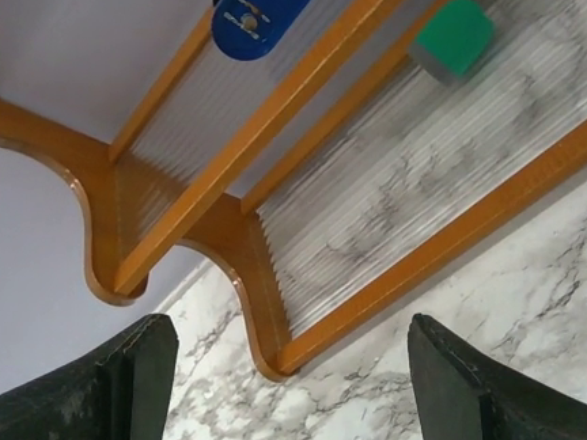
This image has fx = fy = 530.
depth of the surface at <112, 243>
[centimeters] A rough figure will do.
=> 38
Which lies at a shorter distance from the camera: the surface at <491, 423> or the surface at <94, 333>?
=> surface at <491, 423>
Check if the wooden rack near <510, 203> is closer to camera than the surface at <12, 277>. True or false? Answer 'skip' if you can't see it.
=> true
